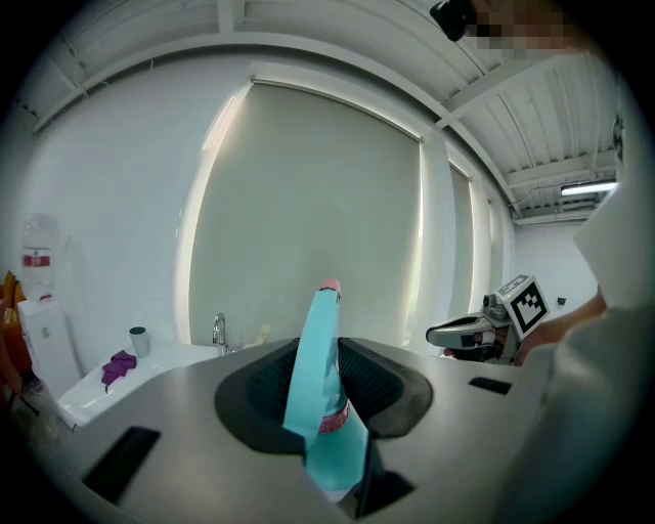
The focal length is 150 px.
Can you tell how much farther the camera is from point [459, 228] than from point [340, 204] in cm? About 39.1 centimeters
Could you estimate how far point [440, 316] is from the camera in cm? About 100.4 centimeters
Estimate the distance that separates point [459, 228] and point [275, 335]. (Unit: cm) About 187.0 centimeters
i need the depth for point [275, 335]
(Unit: cm) About 77.6 centimeters
How far does point [460, 188] sit from point [246, 318] in cm? About 232.2 centimeters
